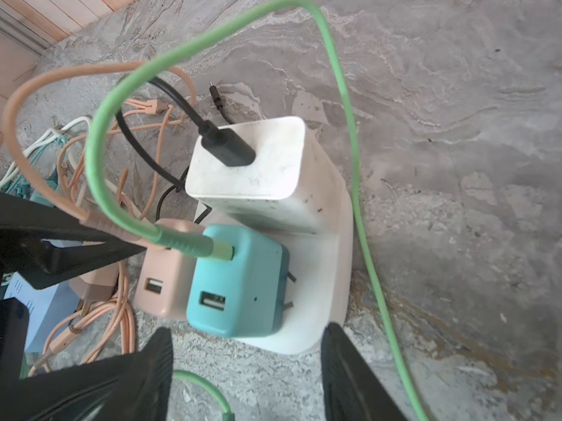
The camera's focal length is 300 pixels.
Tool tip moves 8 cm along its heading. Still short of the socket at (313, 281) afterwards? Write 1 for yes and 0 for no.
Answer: 0
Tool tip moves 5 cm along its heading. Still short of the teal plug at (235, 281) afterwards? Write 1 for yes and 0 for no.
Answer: 0
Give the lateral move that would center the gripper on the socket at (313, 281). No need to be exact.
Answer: 4 cm to the right
